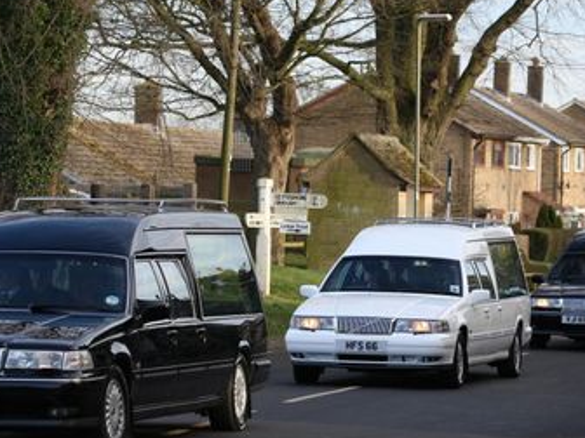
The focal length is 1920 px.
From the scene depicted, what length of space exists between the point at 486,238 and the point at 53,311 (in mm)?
10829

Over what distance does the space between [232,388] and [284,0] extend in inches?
1025

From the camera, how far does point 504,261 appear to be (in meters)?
24.4

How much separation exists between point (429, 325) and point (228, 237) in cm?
526

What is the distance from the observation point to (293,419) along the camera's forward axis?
57.1ft

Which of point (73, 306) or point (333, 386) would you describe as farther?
point (333, 386)

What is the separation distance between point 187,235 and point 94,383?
2611 millimetres

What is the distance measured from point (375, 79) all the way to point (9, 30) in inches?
621

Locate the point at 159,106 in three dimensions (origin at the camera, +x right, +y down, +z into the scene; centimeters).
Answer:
(-298, -251, 4300)

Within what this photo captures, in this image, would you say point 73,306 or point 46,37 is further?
point 46,37

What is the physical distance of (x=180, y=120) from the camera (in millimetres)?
45834

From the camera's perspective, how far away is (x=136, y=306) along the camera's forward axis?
14122 mm

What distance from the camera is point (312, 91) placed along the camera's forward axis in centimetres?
4542

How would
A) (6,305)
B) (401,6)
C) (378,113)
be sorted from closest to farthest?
(6,305), (401,6), (378,113)

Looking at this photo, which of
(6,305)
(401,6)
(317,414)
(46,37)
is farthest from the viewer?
(401,6)

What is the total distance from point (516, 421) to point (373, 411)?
4.59ft

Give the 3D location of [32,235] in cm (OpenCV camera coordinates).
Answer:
(-197, 13, 1459)

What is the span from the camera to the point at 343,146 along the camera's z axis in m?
53.5

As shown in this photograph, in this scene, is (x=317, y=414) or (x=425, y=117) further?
(x=425, y=117)

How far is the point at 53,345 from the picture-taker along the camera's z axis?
42.7ft

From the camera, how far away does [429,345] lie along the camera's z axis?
69.3 ft

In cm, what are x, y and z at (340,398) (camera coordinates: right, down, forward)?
(50, 187, 1984)

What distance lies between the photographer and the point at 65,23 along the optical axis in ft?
108
